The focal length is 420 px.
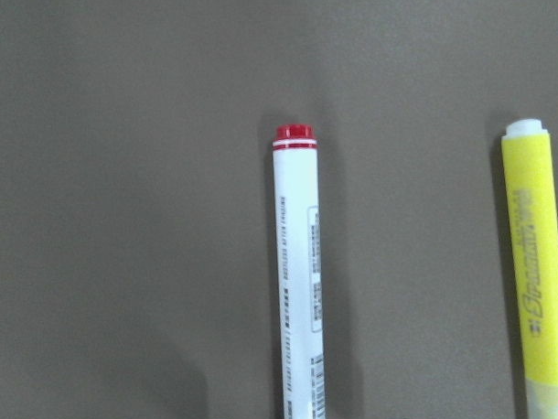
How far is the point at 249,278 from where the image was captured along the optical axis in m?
0.162

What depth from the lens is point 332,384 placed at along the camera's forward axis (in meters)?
0.165

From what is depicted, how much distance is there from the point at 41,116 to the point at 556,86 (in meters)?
0.197

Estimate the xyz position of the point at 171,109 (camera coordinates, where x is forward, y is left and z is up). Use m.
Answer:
(0.158, 0.040, 0.037)

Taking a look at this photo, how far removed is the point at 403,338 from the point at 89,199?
13.1cm

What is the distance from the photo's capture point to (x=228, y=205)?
6.32 inches

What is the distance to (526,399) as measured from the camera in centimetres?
16.9

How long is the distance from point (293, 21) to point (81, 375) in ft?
0.509

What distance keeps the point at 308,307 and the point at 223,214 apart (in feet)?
0.154

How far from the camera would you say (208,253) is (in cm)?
16.1

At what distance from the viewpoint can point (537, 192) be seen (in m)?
0.153

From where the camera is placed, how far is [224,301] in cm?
16.1

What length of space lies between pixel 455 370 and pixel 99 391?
13.8cm

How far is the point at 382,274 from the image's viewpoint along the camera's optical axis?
16.5 centimetres

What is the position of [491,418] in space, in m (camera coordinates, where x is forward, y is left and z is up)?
(0.169, -0.085, -0.084)

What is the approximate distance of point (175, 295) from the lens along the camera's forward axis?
0.525ft

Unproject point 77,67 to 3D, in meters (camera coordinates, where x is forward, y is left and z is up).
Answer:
(0.156, 0.074, 0.052)

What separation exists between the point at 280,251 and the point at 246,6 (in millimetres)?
92
